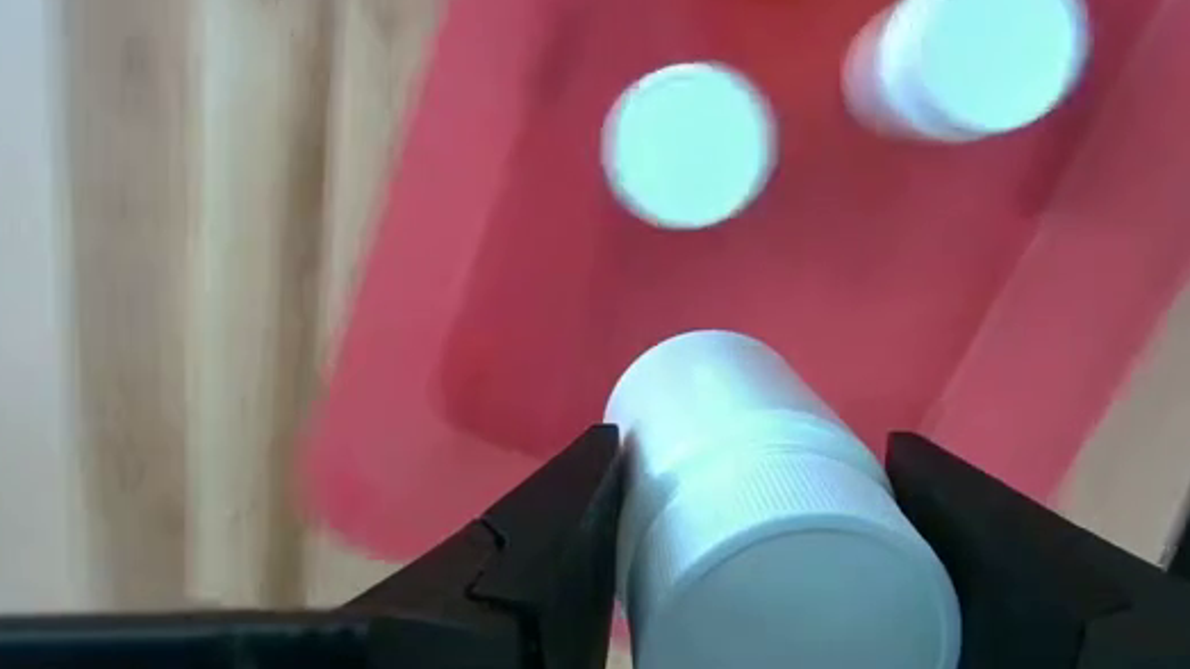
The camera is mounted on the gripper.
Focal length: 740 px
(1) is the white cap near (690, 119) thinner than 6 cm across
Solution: yep
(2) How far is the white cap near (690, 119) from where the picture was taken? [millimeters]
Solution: 162 mm
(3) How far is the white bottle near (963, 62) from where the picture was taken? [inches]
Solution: 6.2 in
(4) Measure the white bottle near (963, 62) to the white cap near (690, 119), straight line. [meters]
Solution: 0.060 m
